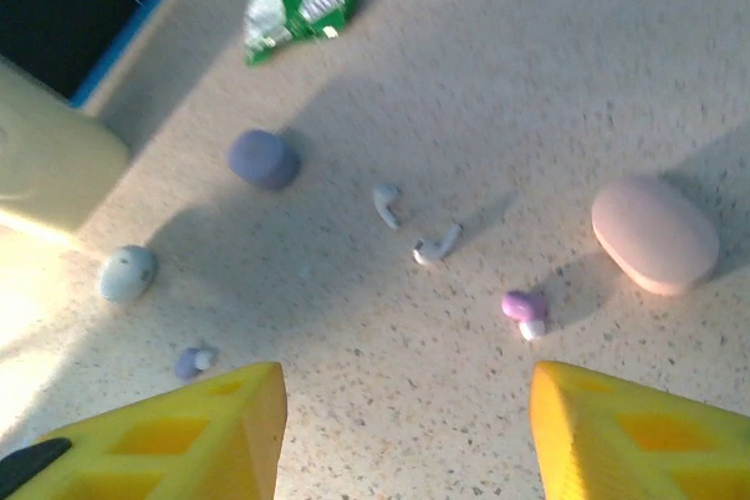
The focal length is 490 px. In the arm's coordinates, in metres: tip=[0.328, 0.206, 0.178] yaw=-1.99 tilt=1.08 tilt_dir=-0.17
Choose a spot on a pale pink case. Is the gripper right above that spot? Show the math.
Pale pink case: at (651, 229)
Going straight down, the gripper lands at: (554, 458)
Gap right in the picture ≈ 0.063 m
Gap up in the picture ≈ 0.089 m
Picture right, in the arm's axes = (cos(yaw), sin(yaw)) = (cos(-1.99), sin(-1.99)) = (-0.407, -0.913)
Picture up, in the arm's axes = (-sin(yaw), cos(yaw)) = (0.913, -0.407)
Move = gap right * picture right + gap up * picture up = 0.063 * (-0.407, -0.913) + 0.089 * (0.913, -0.407) = (0.056, -0.094) m
New position = tip + move = (0.328, 0.206) + (0.056, -0.094) = (0.384, 0.112) m
Length of the move = sqrt(0.056^2 + (-0.094)^2) = 0.109 m
Lined up (within 0.02 m)? 0.109 >= 0.02, so no
